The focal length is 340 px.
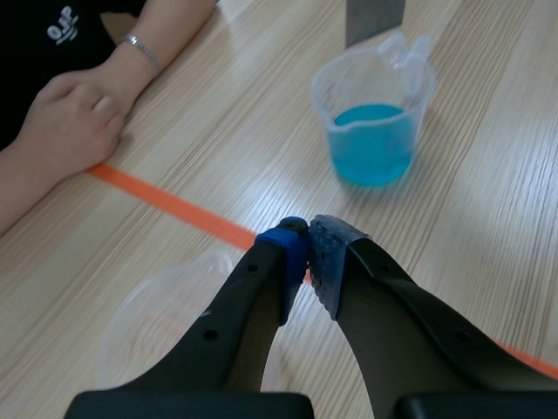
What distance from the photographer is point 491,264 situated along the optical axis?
251 millimetres

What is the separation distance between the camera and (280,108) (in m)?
0.40

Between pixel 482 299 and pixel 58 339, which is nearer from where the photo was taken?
pixel 482 299

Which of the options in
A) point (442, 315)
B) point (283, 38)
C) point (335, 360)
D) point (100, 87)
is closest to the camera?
point (442, 315)

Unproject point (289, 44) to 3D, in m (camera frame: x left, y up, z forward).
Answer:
(-0.010, 0.241, 0.476)

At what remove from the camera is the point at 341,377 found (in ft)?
0.76

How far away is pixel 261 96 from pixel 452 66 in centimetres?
22.0

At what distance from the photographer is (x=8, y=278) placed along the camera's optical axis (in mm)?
346

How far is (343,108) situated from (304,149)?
58 mm

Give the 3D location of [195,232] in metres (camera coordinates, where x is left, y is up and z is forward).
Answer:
(0.082, -0.015, 0.327)

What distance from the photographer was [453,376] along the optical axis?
0.06 metres

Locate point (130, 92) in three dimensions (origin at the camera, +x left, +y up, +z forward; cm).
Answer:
(20.3, 16.6, 45.7)

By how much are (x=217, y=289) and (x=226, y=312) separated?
0.727 ft

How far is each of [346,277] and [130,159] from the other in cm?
37.7

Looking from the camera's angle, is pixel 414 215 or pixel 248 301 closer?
pixel 248 301

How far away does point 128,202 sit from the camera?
370mm

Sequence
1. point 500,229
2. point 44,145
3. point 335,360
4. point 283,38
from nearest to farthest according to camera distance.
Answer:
point 335,360
point 500,229
point 44,145
point 283,38

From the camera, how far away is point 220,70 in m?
0.48

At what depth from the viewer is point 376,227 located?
288mm

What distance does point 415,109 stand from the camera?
0.24 meters

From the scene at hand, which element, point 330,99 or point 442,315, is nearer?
point 442,315

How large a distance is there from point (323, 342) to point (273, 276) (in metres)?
0.17

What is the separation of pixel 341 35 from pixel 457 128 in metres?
0.23
